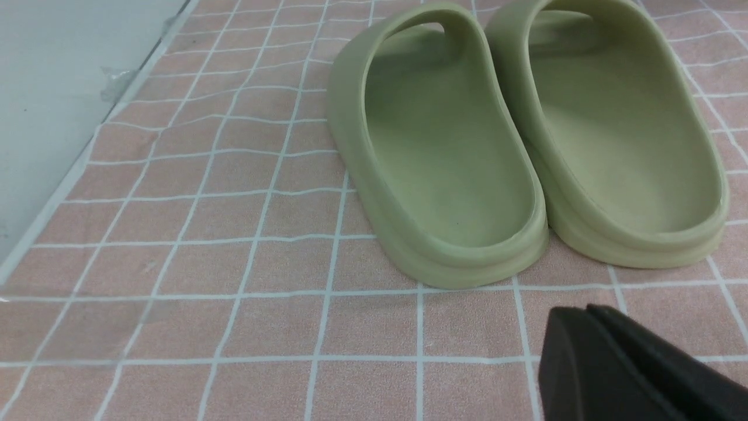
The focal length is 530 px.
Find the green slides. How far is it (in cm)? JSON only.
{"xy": [444, 152], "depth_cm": 31.6}
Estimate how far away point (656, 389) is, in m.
0.09
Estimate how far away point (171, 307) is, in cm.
28.0
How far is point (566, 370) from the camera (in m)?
0.10
